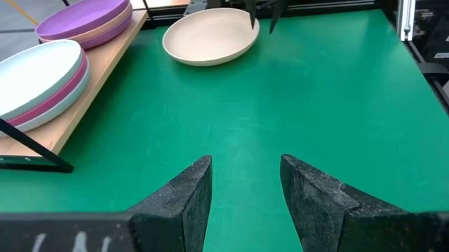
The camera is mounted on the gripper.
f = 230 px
<question>distance left right from fingers to the pale plate seen at x=55, y=111? Use a full sentence.</question>
<answer>The horizontal offset in the image from the tool tip to the pale plate seen at x=55, y=111 is 9.8 inches left.</answer>
<question>What's the left-right separation from the fingertips to the pink plate seen at x=39, y=109? Use a full sentence.</question>
<answer>In the left-right direction, the pink plate seen at x=39, y=109 is displaced from the claw by 10.1 inches left.</answer>
<question>How far sideways, vertically and forward or back is the white plate seen at x=211, y=36 from the tool tip? Use a full sentence.</question>
<answer>The hand-frame displacement from the fingertips to the white plate seen at x=211, y=36 is 1.7 inches left, 3.0 inches up and 16.6 inches forward.</answer>
<question>How far from the camera would you say the pale plate seen at x=55, y=111 is? Use a full sentence.</question>
<answer>From where the picture was taken, the pale plate seen at x=55, y=111 is about 12.4 inches away.</answer>
<question>Let me know the depth of the pink plate seen at x=39, y=109. Use a full sentence.</question>
<answer>The scene depth at the pink plate seen at x=39, y=109 is 11.7 inches.</answer>
